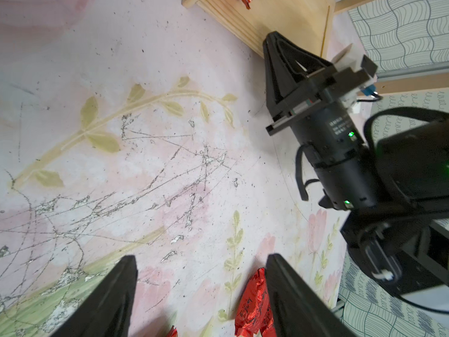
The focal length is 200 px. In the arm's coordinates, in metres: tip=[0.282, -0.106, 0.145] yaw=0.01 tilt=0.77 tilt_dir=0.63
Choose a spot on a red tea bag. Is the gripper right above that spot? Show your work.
Red tea bag: at (254, 303)
Going straight down, the gripper lands at: (119, 202)
Gap right in the image ~ 0.183 m
Gap up in the image ~ -0.173 m
Image right, in the arm's axes = (cos(yaw), sin(yaw)) = (cos(0.01), sin(0.01)) = (1.000, 0.010)
Image up, in the arm's axes = (-sin(yaw), cos(yaw)) = (-0.010, 1.000)
Move = gap right * image right + gap up * image up = 0.183 * (1.000, 0.010) + (-0.173) * (-0.010, 1.000) = (0.185, -0.171) m
Goal = tip + move = (0.282, -0.106) + (0.185, -0.171) = (0.467, -0.277) m
Distance to move = sqrt(0.185**2 + (-0.171)**2) = 0.252 m
Lined up (within 0.02 m)? 0.252 >= 0.02, so no
